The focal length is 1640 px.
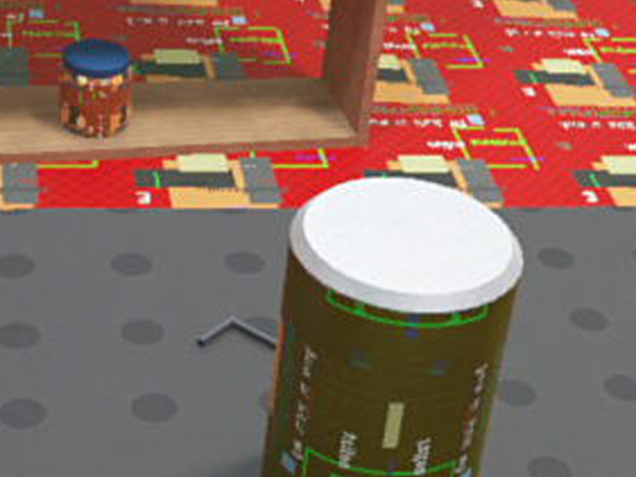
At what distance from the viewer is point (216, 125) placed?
6.720ft

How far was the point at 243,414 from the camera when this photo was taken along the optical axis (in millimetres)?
608

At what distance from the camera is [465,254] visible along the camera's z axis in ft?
1.677

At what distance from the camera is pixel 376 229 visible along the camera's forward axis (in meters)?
0.518
